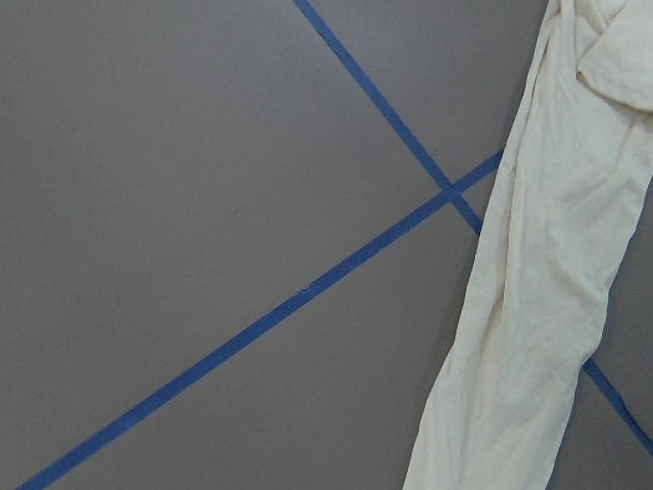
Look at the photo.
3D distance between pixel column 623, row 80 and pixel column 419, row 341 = 11.1 inches
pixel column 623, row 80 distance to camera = 18.8 inches
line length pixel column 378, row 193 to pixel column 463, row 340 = 4.9 inches
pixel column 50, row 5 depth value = 17.7 inches
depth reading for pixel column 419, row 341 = 16.1 inches
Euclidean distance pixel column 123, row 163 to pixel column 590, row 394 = 14.8 inches
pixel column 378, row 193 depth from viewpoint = 17.1 inches
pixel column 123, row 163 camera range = 16.6 inches
